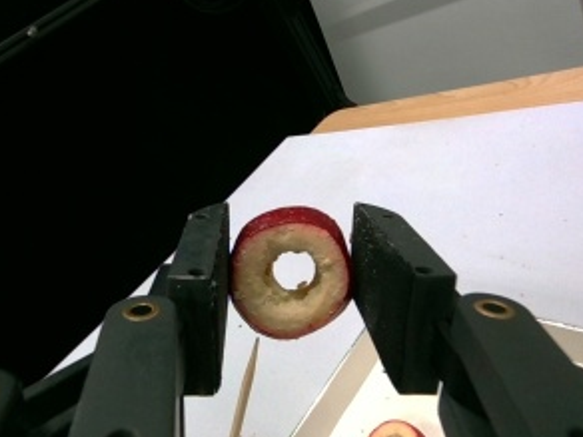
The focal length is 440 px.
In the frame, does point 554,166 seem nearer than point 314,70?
Yes

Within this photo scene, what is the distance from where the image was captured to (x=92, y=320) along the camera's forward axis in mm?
1206

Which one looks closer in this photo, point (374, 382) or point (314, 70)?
point (374, 382)

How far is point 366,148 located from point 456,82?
4.111 feet

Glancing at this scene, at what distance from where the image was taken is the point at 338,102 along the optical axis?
1.578 meters

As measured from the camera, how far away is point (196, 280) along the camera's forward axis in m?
0.071

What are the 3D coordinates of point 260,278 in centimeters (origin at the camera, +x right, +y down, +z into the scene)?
(-0.7, 1.3, 9.4)

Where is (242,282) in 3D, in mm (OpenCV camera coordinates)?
(-11, 14, 94)

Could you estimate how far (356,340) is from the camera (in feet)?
0.881

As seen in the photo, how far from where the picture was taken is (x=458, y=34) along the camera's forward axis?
146.6cm

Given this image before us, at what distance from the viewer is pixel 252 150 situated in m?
1.478

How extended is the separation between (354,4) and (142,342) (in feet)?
5.764

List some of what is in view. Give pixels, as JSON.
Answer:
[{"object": "cored ring", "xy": [292, 270]}]

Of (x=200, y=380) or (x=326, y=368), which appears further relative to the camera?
(x=326, y=368)

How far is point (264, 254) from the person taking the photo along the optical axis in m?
0.093

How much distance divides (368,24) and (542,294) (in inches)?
61.77

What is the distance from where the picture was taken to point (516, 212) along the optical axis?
0.307 m

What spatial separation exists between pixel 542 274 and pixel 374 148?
25.5 centimetres
